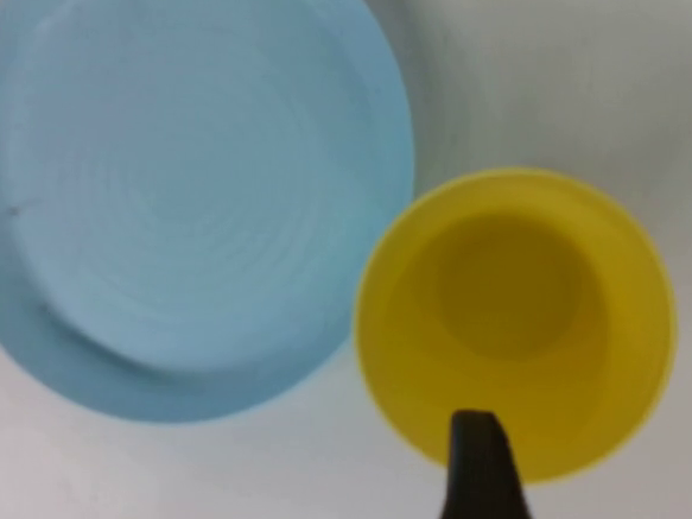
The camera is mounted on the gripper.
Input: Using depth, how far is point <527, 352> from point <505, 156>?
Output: 7.4 cm
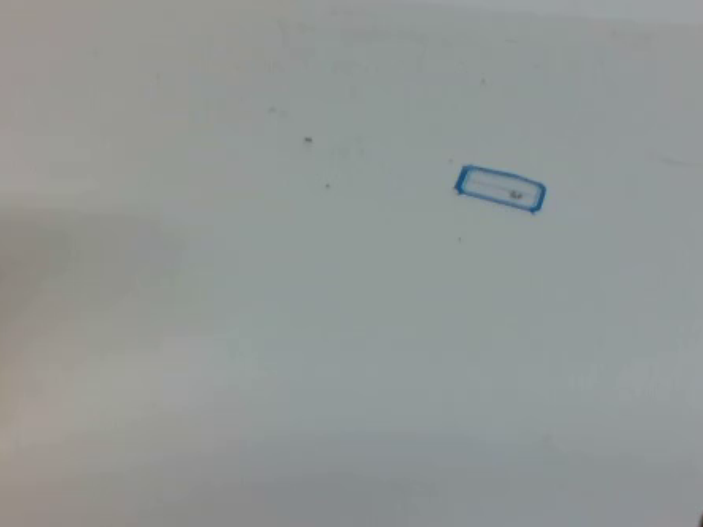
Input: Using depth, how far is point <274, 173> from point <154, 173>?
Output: 5.0 cm
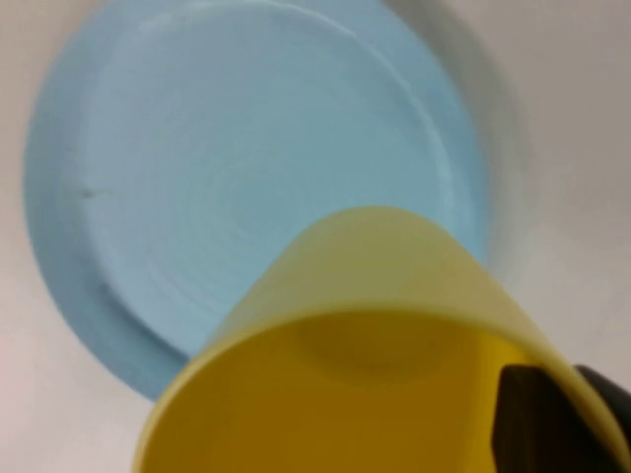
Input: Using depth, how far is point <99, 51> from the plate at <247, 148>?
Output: 7.8 cm
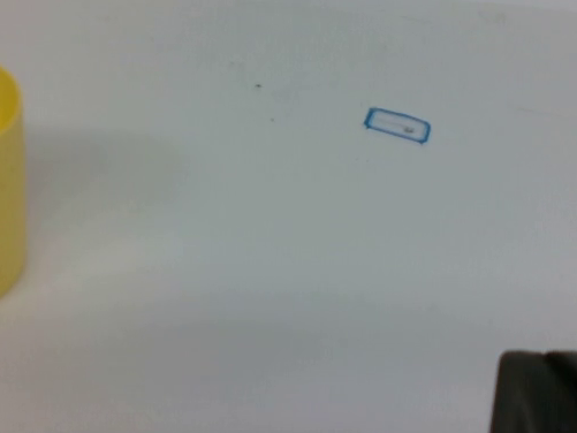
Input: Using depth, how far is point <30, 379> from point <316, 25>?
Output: 32.7 cm
